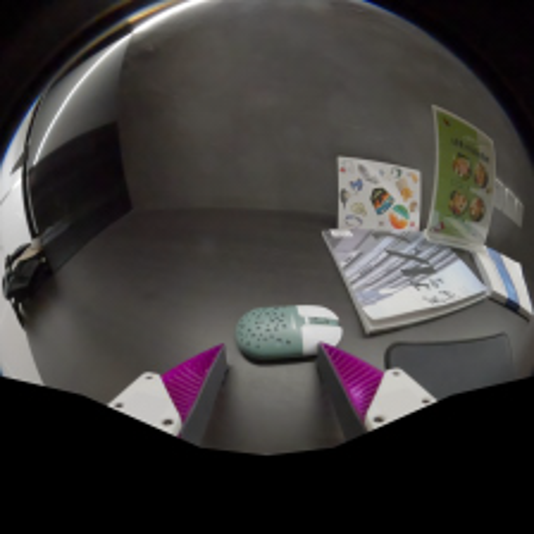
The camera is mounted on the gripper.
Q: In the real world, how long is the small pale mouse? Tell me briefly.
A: Approximately 9.7 cm.
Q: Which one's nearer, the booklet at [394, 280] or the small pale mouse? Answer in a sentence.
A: I'd say the small pale mouse.
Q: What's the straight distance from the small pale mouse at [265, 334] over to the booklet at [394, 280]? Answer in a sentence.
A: I get 20.8 cm.
